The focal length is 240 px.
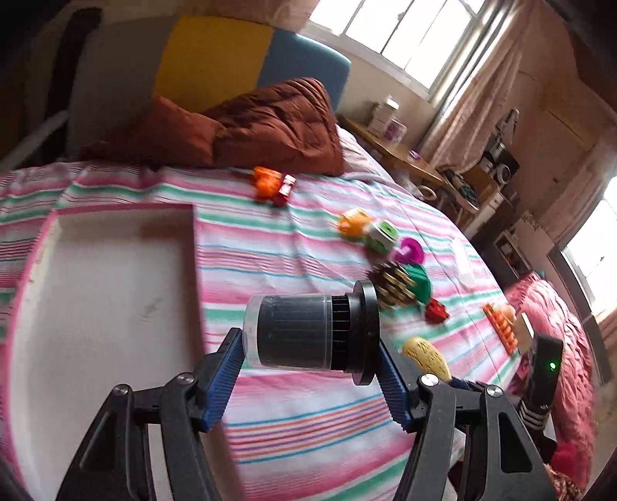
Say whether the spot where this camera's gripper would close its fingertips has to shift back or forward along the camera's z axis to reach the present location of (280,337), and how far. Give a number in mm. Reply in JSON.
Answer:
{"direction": "back", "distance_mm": 24}

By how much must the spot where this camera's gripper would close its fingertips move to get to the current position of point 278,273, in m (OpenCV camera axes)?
(-0.031, -0.031, 0.135)

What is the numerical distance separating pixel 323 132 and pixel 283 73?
1.598 feet

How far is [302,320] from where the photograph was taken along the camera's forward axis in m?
0.109

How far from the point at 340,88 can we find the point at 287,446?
1.115m

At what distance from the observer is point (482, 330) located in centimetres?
36.7

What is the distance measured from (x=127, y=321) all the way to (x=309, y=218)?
287 mm

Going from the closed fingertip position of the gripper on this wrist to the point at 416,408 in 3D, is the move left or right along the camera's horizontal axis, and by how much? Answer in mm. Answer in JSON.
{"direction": "right", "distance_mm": 36}

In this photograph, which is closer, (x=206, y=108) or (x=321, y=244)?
(x=321, y=244)

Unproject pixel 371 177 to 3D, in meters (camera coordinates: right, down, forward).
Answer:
(0.174, -0.246, 0.581)

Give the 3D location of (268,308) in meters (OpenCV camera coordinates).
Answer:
(-0.019, 0.019, 0.114)

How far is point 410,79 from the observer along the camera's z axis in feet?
3.515

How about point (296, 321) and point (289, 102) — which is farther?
point (289, 102)

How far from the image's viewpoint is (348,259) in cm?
33.4

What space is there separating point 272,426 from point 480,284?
59.5 centimetres

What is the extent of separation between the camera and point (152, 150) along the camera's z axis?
0.881 feet

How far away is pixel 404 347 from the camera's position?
0.247 metres

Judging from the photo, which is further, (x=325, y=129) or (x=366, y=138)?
(x=366, y=138)

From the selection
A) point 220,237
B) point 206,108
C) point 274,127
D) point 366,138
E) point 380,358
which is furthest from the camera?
point 366,138

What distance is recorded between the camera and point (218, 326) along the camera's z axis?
7.63 inches

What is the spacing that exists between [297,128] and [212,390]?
1.648 feet

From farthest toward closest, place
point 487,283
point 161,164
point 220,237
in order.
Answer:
1. point 487,283
2. point 161,164
3. point 220,237

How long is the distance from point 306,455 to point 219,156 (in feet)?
1.318

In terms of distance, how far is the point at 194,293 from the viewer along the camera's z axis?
196 mm

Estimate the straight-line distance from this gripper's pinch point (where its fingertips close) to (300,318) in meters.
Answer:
0.024

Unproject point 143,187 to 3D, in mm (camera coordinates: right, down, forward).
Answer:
(-231, -117, 264)

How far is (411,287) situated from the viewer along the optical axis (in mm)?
326
